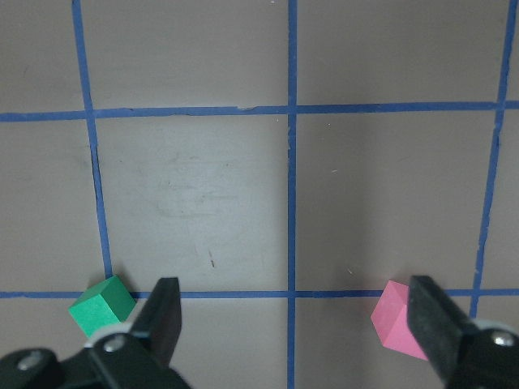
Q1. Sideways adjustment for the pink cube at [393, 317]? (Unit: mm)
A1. From here, 131 millimeters right.

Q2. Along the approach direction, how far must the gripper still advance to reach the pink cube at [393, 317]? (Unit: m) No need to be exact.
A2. Looks like 0.26 meters.

